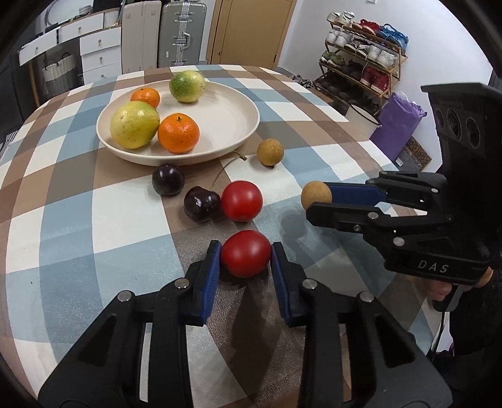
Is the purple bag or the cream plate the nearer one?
the cream plate

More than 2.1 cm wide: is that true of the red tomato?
yes

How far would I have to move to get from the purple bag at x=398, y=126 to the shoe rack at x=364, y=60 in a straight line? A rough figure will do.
approximately 64 cm

